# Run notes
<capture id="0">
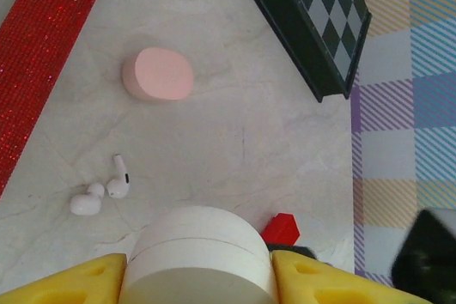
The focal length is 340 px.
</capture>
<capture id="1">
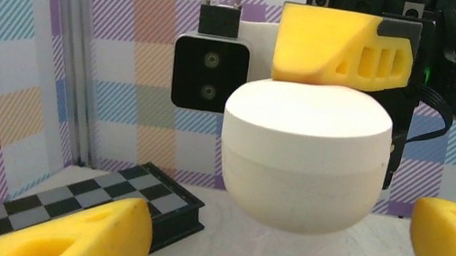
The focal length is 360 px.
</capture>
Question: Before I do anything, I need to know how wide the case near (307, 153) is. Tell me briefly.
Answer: Approximately 3.7 cm.

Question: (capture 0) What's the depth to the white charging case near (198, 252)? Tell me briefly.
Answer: Depth: 7.3 cm.

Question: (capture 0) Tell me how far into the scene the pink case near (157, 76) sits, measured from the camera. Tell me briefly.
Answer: About 26.2 cm from the camera.

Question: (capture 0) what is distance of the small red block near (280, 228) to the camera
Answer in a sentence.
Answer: I'd estimate 37.7 cm.

